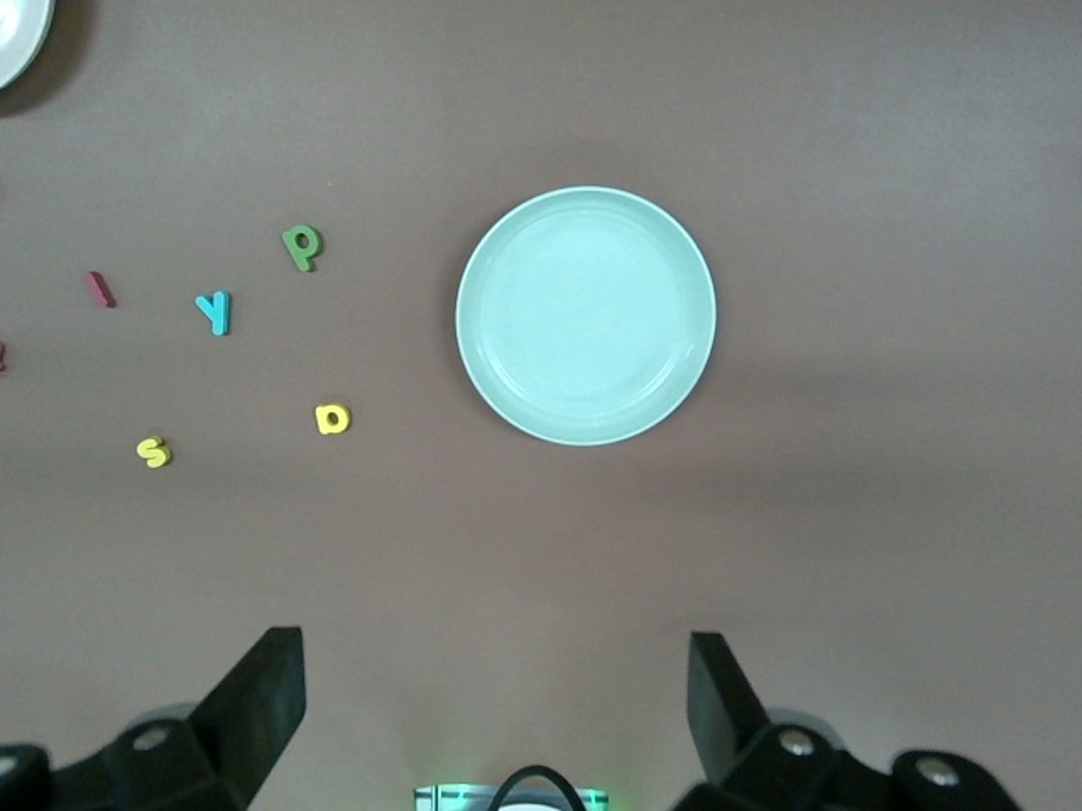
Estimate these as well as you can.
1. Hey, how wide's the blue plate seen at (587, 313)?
approximately 0.197 m
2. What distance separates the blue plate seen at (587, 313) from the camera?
approximately 0.517 m
